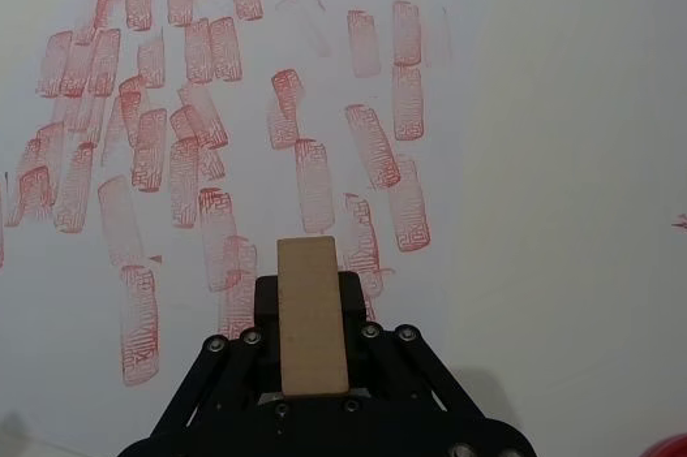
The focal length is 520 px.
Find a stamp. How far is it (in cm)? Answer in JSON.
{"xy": [309, 280], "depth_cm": 15.2}
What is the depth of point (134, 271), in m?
0.18
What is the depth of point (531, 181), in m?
0.18
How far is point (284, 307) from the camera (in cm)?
14.8
